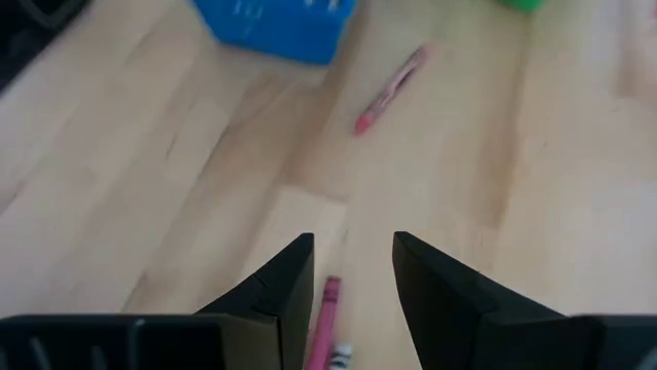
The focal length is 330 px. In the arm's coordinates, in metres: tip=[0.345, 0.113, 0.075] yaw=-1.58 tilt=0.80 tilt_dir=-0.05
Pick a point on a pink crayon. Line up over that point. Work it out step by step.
Pink crayon: pixel (322, 343)
Where the gripper would land: (339, 282)
Error right in the picture ≈ -0.008 m
Error up in the picture ≈ -0.030 m
Picture right, in the arm's axes = (cos(yaw), sin(yaw)) = (cos(-1.58), sin(-1.58)) = (-0.009, -1.000)
Picture up, in the arm's axes = (-sin(yaw), cos(yaw)) = (1.000, -0.009)
Move = error right × picture right + error up × picture up = -0.008 × (-0.009, -1.000) + (-0.030) × (1.000, -0.009) = (-0.030, 0.008) m
New position = tip + move = (0.345, 0.113) + (-0.030, 0.008) = (0.315, 0.121) m
Length of the move = √((-0.030)² + 0.008²) = 0.031 m
Lined up before the move (within 0.02 m)? 0.031 ≥ 0.02, so no
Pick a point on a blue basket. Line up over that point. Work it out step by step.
Blue basket: pixel (291, 29)
Where the gripper would land: (339, 282)
Error right in the picture ≈ -0.031 m
Error up in the picture ≈ 0.151 m
Picture right, in the arm's axes = (cos(yaw), sin(yaw)) = (cos(-1.58), sin(-1.58)) = (-0.009, -1.000)
Picture up, in the arm's axes = (-sin(yaw), cos(yaw)) = (1.000, -0.009)
Move = error right × picture right + error up × picture up = -0.031 × (-0.009, -1.000) + 0.151 × (1.000, -0.009) = (0.151, 0.030) m
New position = tip + move = (0.345, 0.113) + (0.151, 0.030) = (0.496, 0.143) m
Length of the move = √(0.151² + 0.030²) = 0.154 m
Lined up before the move (within 0.02 m)? 0.154 ≥ 0.02, so no
